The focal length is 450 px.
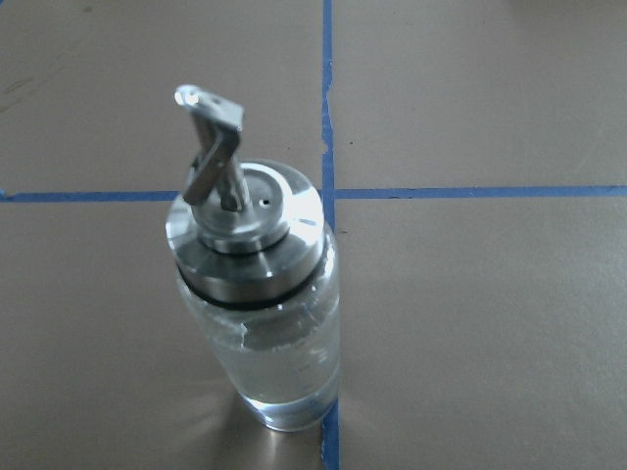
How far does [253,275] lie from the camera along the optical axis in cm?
13.6

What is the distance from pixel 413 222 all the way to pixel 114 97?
313mm

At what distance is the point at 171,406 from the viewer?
27.3 cm

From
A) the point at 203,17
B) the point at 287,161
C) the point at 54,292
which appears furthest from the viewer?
the point at 203,17

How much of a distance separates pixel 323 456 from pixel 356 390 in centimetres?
4.2

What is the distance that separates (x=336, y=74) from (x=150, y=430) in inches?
13.91

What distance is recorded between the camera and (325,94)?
0.437 m

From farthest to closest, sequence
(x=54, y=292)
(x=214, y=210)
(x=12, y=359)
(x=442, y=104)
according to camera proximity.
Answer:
(x=442, y=104), (x=54, y=292), (x=12, y=359), (x=214, y=210)

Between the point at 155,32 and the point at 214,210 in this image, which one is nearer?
the point at 214,210

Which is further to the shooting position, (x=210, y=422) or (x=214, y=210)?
(x=210, y=422)

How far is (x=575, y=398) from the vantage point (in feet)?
0.889

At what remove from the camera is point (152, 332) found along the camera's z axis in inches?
11.85

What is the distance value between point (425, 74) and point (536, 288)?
0.243 metres

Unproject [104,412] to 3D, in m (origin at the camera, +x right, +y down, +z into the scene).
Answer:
(-0.126, 0.108, 0.272)

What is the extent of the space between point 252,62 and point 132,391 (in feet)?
1.108

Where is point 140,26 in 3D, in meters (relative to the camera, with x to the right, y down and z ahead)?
(-0.197, -0.233, 0.511)

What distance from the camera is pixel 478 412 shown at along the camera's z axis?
26.7cm

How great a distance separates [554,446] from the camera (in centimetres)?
25.6

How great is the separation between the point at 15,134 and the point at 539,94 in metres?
0.490

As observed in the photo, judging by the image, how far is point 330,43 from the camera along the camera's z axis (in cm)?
48.5

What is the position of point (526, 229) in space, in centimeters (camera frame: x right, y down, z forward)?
(16.0, -0.3, 34.2)

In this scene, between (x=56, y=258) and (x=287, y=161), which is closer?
(x=56, y=258)

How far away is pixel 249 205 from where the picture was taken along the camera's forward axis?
0.454 feet
